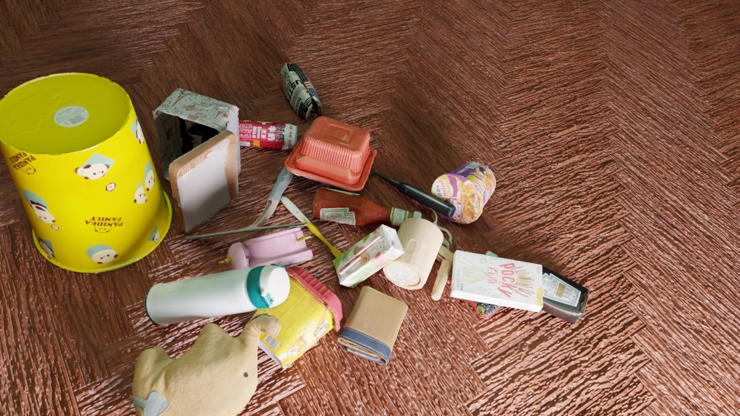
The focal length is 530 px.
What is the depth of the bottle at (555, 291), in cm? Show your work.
Edge pixels: (475, 302), (583, 312)
Real span across the view ≈ 20.1 cm
Span in the image = sqrt((583 - 475)^2 + (312 - 302)^2) = 108 px
Depth = focal length * real span / span in the image = 530 * 20.1 / 108 = 98.6 cm
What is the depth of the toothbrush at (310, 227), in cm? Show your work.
Edge pixels: (281, 197), (339, 256)
Real span across the view ≈ 15.6 cm
Span in the image = sqrt((339 - 281)^2 + (256 - 197)^2) = 83 px
Depth = focal length * real span / span in the image = 530 * 15.6 / 83 = 99.6 cm
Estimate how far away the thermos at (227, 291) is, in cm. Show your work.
Edge pixels: (145, 306), (290, 283)
Real span across the view ≈ 22.1 cm
Span in the image = sqrt((290 - 145)^2 + (306 - 283)^2) = 147 px
Depth = focal length * real span / span in the image = 530 * 22.1 / 147 = 79.7 cm
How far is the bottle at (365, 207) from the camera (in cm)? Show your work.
Edge pixels: (314, 196), (421, 217)
Real span across the view ≈ 20.7 cm
Span in the image = sqrt((421 - 314)^2 + (217 - 196)^2) = 109 px
Depth = focal length * real span / span in the image = 530 * 20.7 / 109 = 100.7 cm
